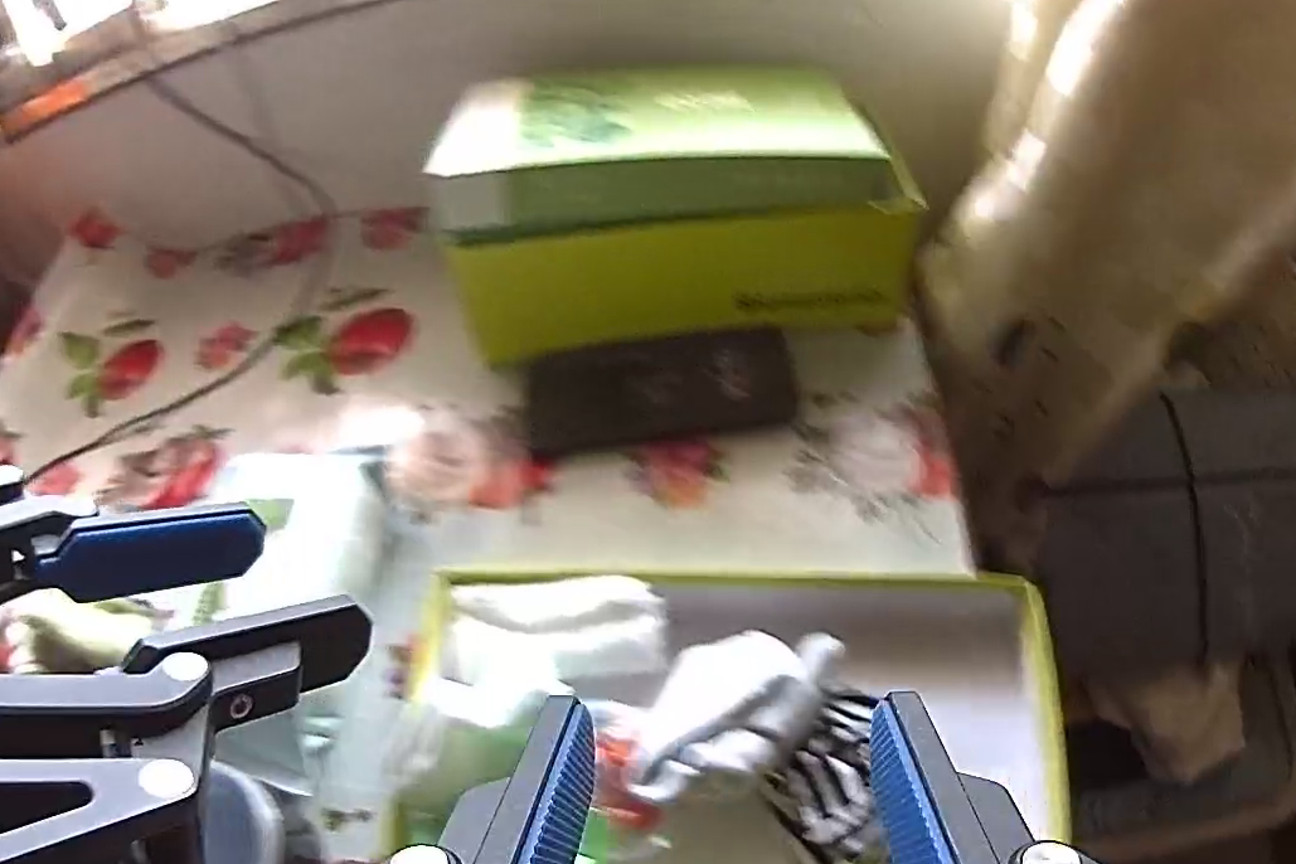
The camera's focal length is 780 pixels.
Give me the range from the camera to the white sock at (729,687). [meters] 0.300 meters
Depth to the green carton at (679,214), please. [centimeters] 40.3 centimeters
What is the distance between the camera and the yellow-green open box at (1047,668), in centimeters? 32.1 centimeters
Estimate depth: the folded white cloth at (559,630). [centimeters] 34.7 centimeters
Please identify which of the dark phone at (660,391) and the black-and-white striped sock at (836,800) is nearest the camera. the black-and-white striped sock
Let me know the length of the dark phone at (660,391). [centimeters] 16.4 centimeters
